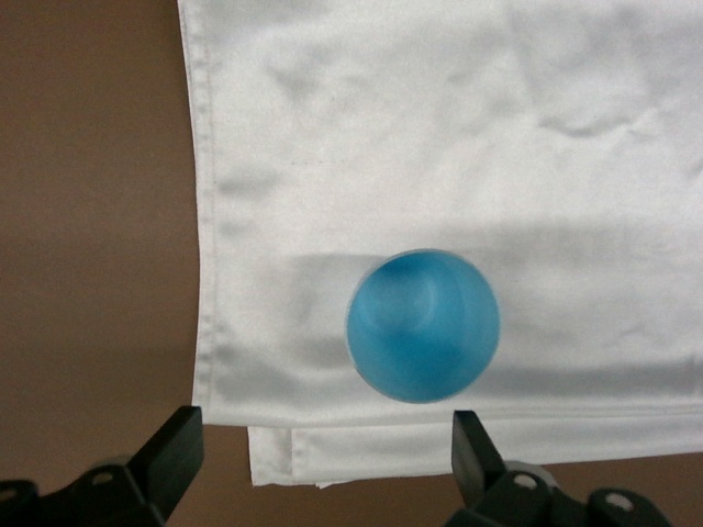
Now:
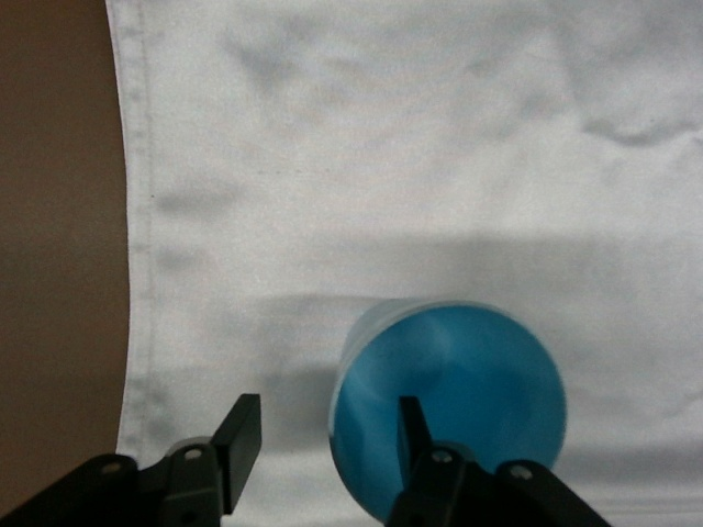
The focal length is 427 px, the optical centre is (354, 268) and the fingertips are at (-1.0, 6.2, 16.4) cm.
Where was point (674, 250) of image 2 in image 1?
[612, 218]
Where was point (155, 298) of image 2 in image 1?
[217, 257]
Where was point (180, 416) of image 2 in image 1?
[237, 341]
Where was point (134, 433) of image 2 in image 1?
[206, 351]
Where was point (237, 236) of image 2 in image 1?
[277, 211]
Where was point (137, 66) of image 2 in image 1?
[204, 87]
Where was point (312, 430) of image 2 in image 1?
[333, 353]
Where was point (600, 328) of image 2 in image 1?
[552, 279]
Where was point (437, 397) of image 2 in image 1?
[424, 328]
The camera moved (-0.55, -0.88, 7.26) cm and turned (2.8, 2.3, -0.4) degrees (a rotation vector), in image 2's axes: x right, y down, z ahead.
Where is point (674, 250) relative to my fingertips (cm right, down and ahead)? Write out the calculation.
In image 1: (612, 218)
Lens distortion: small
Corrected for the turn = (612, 218) rotated by (-2.8, -2.3, 0.4) degrees = (588, 242)
Parallax in x = 588 - 674 = -86 px
Pixels from centre = 588 - 354 = 234 px
Depth = (focal length * move right - pixels from centre * move ahead) / parallax = (427 * (-0.55) - 234 * 7.26) / (-86) = (-234.85 - 1698.84) / (-86) = -1933.69 / (-86) = 22.5 cm
Right of the camera ~ 17.1 cm
Down from the camera ~ -0.9 cm
From the fingertips = (right, down, depth) - fingertips = (17.1, -0.9, 22.5) - (-1.0, 6.2, 16.4) = (18.1, -7.1, 6.1) cm
Is that point where the fingertips would close? no
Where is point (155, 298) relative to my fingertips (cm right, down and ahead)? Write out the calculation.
In image 1: (217, 257)
Lens distortion: small
Corrected for the turn = (217, 257) rotated by (-2.8, -2.3, 0.4) degrees = (198, 277)
Parallax in x = 198 - 155 = 43 px
Pixels from centre = 198 - 354 = -156 px
Depth = (focal length * move right - pixels from centre * move ahead) / parallax = (427 * (-0.55) - (-156) * 7.26) / 43 = (-234.85 - (-1132.56)) / 43 = 897.71 / 43 = 20.9 cm
Right of the camera = (x - centre x) * depth / focal length = (155 - 354) * 20.9 / 427 = -9.7 cm
Down from the camera = (y - centre y) * depth / focal length = (298 - 268) * 20.9 / 427 = 1.5 cm
From the fingertips = (right, down, depth) - fingertips = (-9.7, 1.5, 20.9) - (-1.0, 6.2, 16.4) = (-8.7, -4.7, 4.5) cm
Is that point where the fingertips would close? no
